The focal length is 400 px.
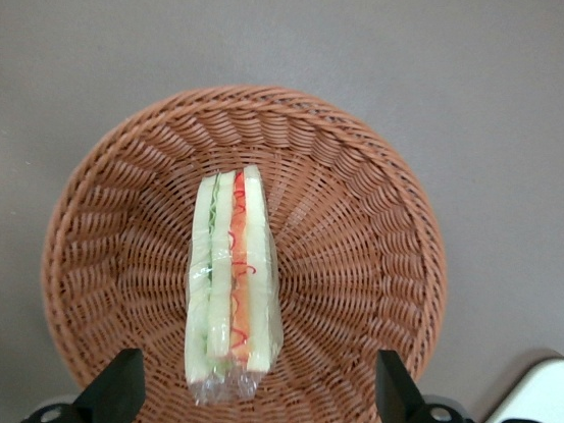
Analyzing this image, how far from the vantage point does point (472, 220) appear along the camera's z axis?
1.102 ft

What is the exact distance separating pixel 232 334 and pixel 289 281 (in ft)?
0.372

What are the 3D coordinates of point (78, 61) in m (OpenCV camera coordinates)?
(-0.160, -0.118, 0.320)

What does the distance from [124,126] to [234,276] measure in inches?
4.99

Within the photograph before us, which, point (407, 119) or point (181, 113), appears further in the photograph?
point (407, 119)

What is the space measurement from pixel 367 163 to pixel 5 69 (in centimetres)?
29.1

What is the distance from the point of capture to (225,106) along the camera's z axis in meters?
0.266

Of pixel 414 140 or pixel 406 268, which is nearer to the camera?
pixel 406 268

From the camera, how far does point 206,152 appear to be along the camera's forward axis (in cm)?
31.8

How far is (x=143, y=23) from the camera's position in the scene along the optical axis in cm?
31.7

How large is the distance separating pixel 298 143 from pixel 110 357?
0.224m

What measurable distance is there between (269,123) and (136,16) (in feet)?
0.459

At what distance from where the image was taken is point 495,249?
0.339 m

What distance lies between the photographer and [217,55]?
32.0cm

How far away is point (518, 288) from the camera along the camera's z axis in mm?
343

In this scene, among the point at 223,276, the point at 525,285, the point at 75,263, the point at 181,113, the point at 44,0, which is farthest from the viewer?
the point at 525,285

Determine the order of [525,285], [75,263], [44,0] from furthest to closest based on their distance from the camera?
[525,285]
[44,0]
[75,263]

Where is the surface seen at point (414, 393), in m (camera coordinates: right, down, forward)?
(0.039, 0.054, 0.113)

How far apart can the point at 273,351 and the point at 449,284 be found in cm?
18.8

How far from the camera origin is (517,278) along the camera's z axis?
1.122 ft

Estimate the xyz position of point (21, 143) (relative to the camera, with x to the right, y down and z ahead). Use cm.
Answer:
(-21.1, -5.5, 32.7)

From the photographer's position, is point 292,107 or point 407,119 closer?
point 292,107

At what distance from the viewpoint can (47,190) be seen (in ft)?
1.089
